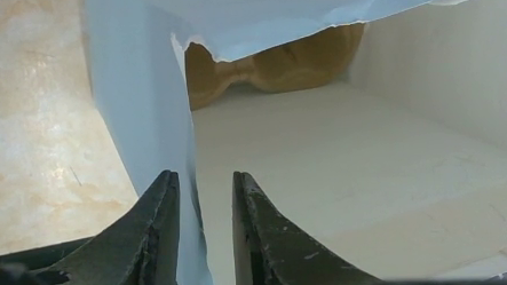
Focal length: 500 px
gripper advance to level with the paper bag located at (x=477, y=158): 8.2 cm
the paper bag located at (x=477, y=158) horizontal side vs hand: right
